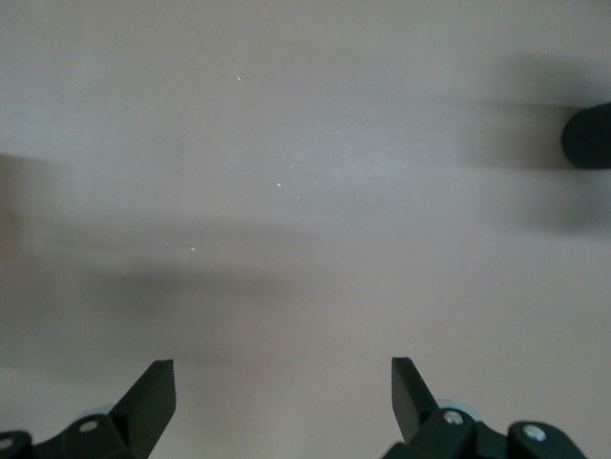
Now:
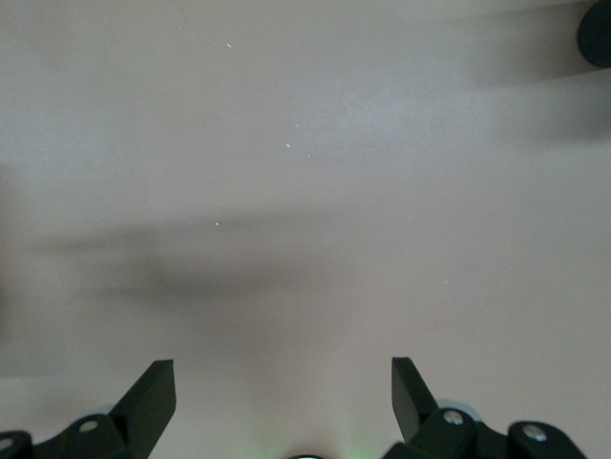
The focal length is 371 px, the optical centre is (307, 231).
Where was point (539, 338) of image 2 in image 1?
[494, 416]
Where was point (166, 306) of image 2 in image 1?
[122, 324]
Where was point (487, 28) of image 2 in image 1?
[484, 112]
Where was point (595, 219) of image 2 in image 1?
[559, 307]
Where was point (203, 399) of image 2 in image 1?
hidden
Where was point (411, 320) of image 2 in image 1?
[371, 379]
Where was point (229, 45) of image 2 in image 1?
[239, 79]
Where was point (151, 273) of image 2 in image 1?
[114, 287]
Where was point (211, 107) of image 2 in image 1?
[210, 134]
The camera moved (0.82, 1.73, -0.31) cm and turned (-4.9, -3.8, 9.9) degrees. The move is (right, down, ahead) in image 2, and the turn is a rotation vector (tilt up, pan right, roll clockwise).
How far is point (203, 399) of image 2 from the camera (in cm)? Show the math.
In image 1: hidden, so can't triangulate
Estimated depth ~ 67.2 cm
